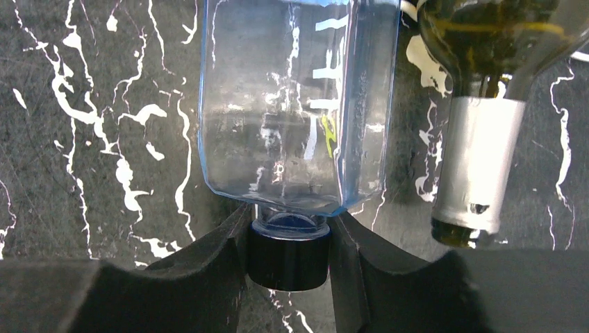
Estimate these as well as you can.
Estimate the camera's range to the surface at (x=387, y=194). That's 18.1 centimeters.
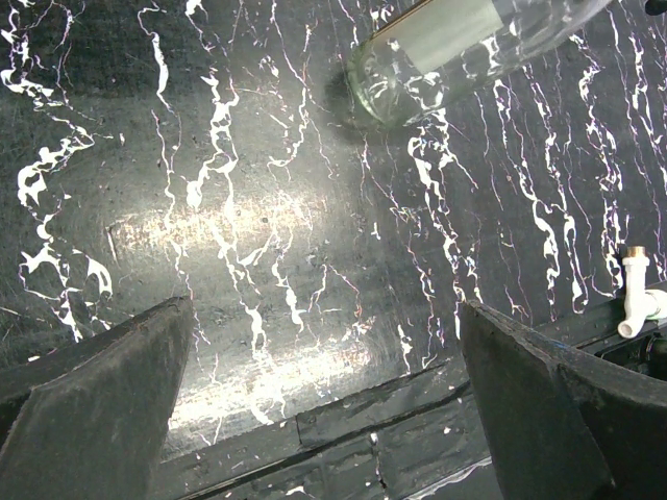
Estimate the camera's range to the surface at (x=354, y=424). That's 38.0 centimeters.
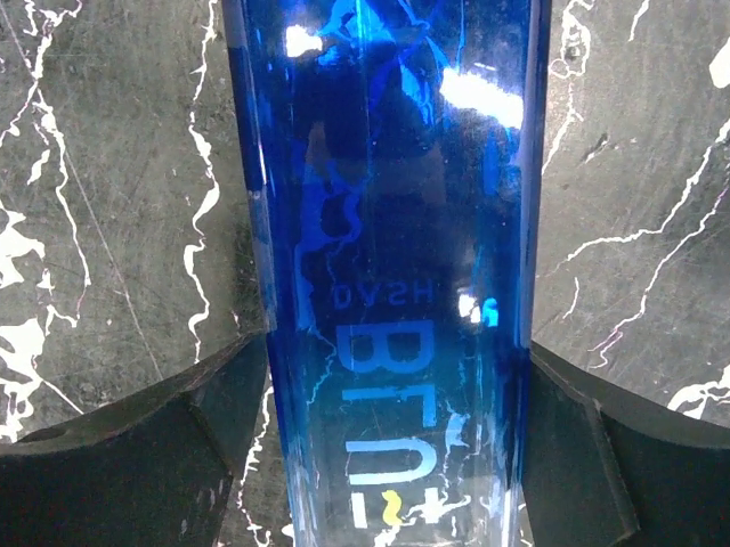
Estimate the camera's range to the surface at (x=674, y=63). That's 14.4 centimeters.
